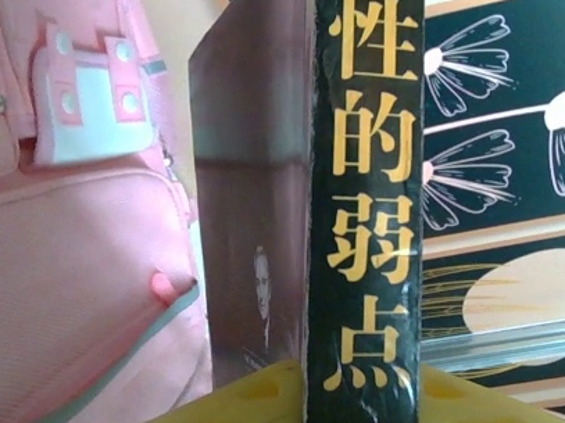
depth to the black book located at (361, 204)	2.5 inches
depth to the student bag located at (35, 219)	10.5 inches
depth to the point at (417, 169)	2.5 inches
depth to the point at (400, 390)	2.4 inches
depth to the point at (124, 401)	11.6 inches
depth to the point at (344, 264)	2.4 inches
